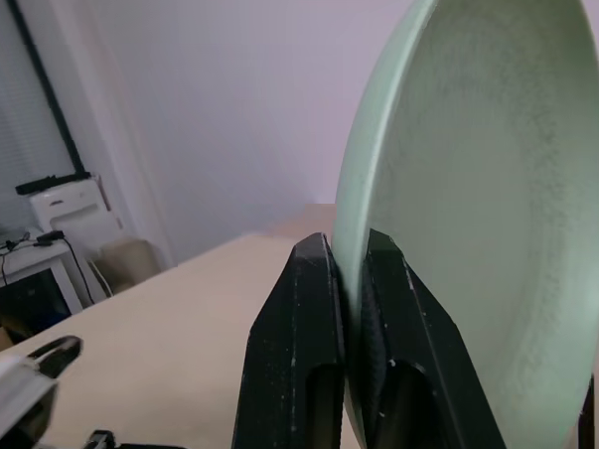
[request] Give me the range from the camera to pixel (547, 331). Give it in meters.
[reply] Around 0.182 m.
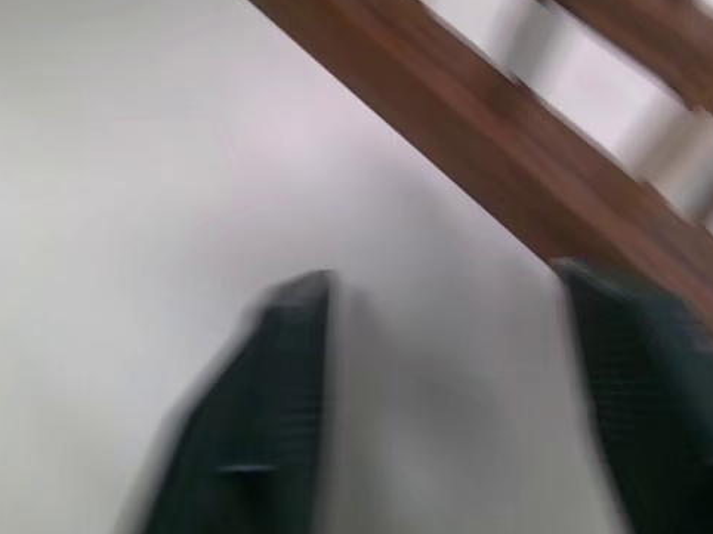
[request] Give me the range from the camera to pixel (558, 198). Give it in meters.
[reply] Around 0.126 m.
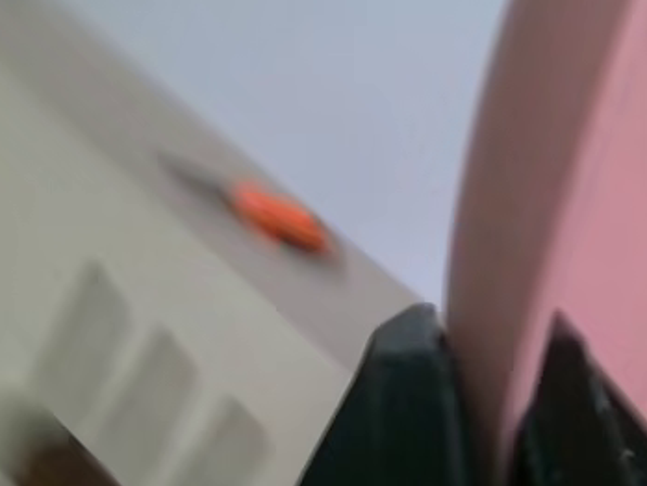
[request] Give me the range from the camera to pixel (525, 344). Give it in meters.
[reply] Around 0.064 m.
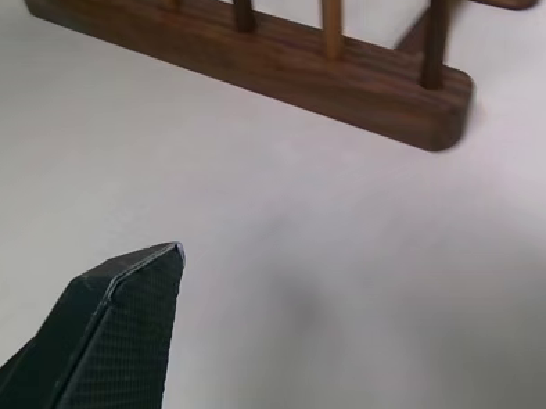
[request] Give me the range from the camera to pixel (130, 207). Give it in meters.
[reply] Around 0.177 m.
